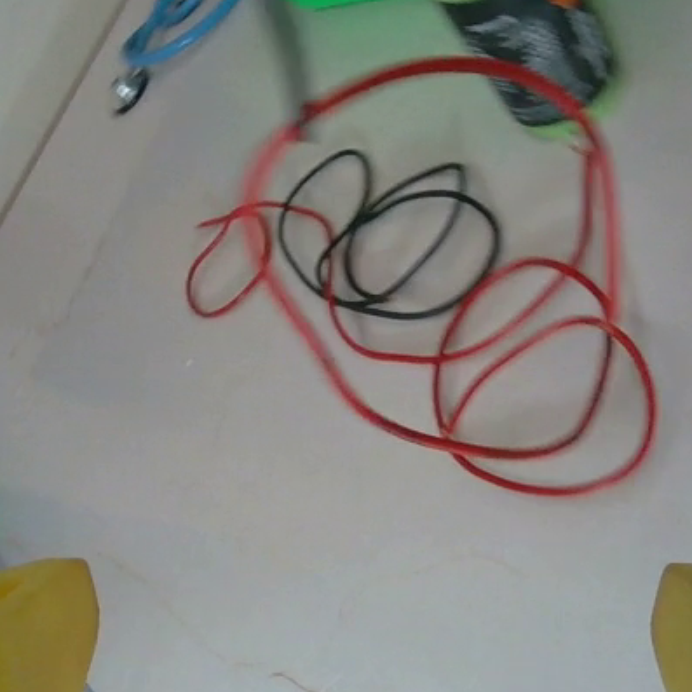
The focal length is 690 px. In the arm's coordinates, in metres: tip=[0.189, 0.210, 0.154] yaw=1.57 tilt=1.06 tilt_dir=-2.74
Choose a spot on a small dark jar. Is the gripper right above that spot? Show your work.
Small dark jar: pixel (535, 54)
Going straight down, the gripper lands at: (652, 649)
Offset right in the image ~ 0.005 m, after correcting for the viewing angle (in raw pixels, the point is left of the landing spot)
Offset up in the image ~ 0.200 m
Image right, in the arm's axes = (cos(yaw), sin(yaw)) = (cos(1.57), sin(1.57)) = (0.001, 1.000)
Image up, in the arm's axes = (-sin(yaw), cos(yaw)) = (-1.000, 0.001)
Move = offset right * image right + offset up * image up = 0.005 * (0.001, 1.000) + 0.200 * (-1.000, 0.001) = (-0.200, 0.005) m
Target = tip + move = (0.189, 0.210) + (-0.200, 0.005) = (-0.011, 0.215) m
Length of the move = sqrt((-0.200)**2 + 0.005**2) = 0.200 m
Lined up (within 0.02 m)? 0.200 >= 0.02, so no
